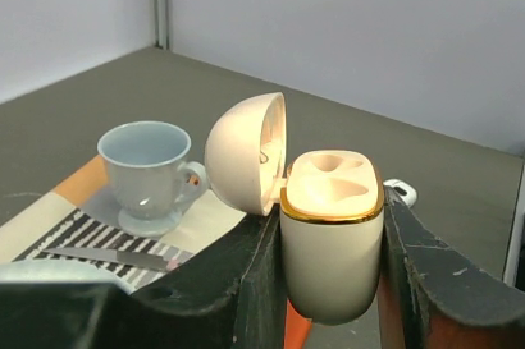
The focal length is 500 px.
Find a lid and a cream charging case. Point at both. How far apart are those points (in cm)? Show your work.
Lid: at (243, 159), depth ≈ 10.1 cm
Cream charging case: at (329, 194), depth ≈ 11.0 cm
Offset across the image ≈ 1.9 cm
Depth offset = 11.0 − 10.1 = 0.9 cm
Distance = √(offset across the image² + depth offset²) = √(1.9² + 0.9²) = 2.1 cm
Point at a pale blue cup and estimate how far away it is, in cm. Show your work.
Position in the image: (156, 186)
Opposite edges: (140, 122), (171, 229)
Apparent size = √((171 − 140)² + (229 − 122)²) = 111 px
Physical size ≈ 11.5 cm
Distance = focal length × physical size ÷ apparent size = 500 × 11.5 ÷ 111 = 51.8 cm
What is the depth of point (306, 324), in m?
0.433
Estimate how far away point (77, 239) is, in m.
0.490
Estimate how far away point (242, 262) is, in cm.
9.0
